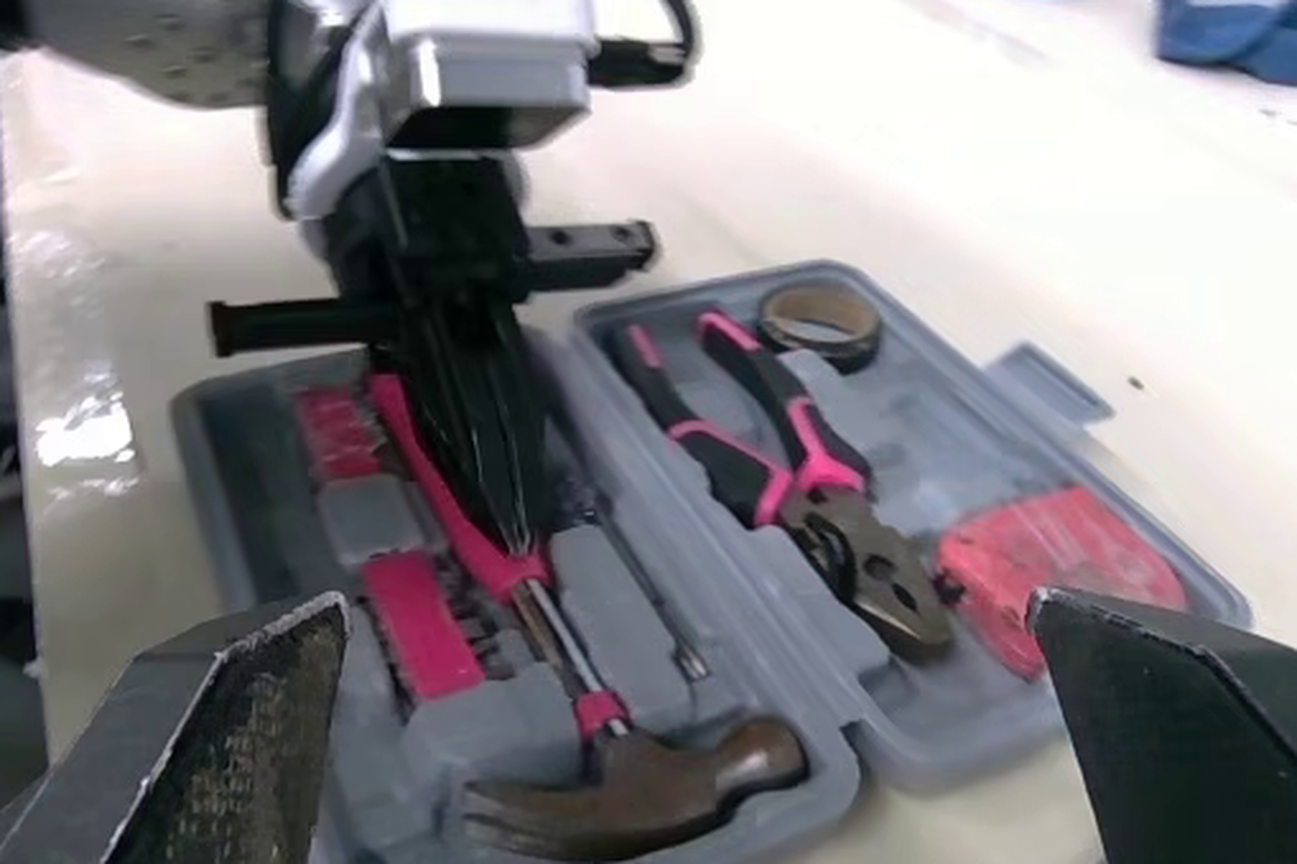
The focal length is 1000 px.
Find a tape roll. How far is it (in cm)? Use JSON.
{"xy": [816, 324], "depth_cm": 34.3}
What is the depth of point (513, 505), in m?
0.259
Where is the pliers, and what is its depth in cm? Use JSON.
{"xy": [806, 462], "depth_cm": 28.7}
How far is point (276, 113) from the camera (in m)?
0.281
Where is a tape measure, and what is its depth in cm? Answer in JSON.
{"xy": [1068, 564], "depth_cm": 26.3}
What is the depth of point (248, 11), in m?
0.282
